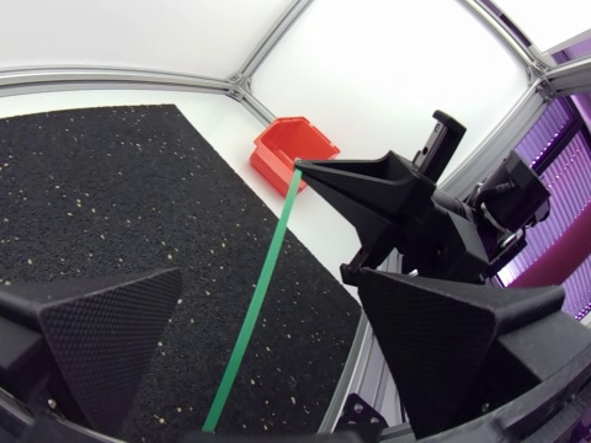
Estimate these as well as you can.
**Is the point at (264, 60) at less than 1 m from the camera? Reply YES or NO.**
YES.

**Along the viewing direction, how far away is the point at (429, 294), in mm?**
71 mm.

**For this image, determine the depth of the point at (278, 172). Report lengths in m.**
0.570 m.

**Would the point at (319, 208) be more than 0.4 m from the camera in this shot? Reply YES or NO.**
YES.

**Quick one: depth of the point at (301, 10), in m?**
0.702 m.

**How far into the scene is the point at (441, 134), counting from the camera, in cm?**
17.3 cm.

